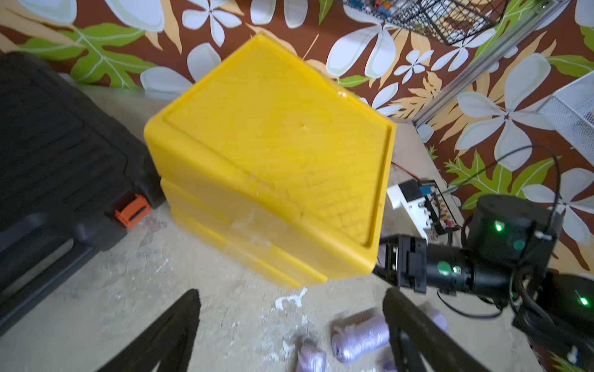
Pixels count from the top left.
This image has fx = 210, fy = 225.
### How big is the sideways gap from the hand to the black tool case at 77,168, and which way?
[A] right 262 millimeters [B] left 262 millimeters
B

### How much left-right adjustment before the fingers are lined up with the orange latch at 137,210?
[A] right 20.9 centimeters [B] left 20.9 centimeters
B

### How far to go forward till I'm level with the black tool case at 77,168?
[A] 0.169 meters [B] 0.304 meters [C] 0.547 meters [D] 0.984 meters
A

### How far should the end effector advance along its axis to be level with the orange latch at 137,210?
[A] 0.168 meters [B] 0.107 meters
A

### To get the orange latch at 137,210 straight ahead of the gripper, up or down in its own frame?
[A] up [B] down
B

